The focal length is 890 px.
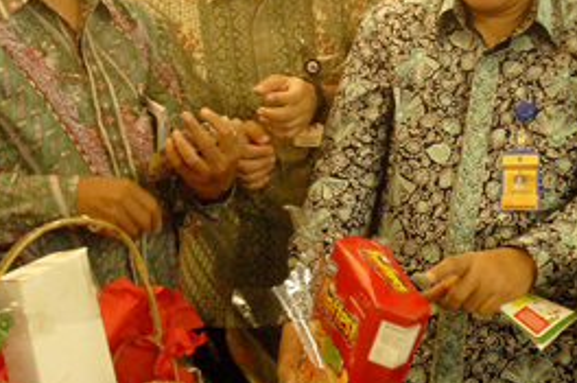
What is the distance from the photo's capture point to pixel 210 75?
2.21m

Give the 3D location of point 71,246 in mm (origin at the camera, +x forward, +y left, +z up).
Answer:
(1783, 430, -109)

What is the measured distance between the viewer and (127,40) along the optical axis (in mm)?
1931

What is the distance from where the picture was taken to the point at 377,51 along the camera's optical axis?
1.87 metres

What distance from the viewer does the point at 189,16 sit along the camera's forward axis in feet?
7.33

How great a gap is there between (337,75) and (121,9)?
22.1 inches

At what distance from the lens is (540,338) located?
4.48 feet

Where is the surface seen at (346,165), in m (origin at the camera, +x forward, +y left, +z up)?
(1.82, -0.12, 0.05)

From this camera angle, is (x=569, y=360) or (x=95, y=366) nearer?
(x=95, y=366)

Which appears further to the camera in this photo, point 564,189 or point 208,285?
point 208,285

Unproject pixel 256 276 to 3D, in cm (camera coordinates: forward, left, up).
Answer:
(225, 8, -21)

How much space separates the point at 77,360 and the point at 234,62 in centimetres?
113

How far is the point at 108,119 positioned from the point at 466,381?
904 mm

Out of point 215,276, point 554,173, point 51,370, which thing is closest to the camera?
point 51,370

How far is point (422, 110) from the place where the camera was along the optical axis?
180cm

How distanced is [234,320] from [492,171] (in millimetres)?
577

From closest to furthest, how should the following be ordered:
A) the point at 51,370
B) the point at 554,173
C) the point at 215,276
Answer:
the point at 51,370
the point at 554,173
the point at 215,276

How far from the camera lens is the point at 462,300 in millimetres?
1527

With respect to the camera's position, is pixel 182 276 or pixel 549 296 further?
pixel 182 276

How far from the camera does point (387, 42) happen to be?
1.87m

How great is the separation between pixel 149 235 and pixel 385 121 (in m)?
0.56

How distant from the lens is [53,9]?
1.83m

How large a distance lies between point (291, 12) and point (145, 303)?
3.57ft
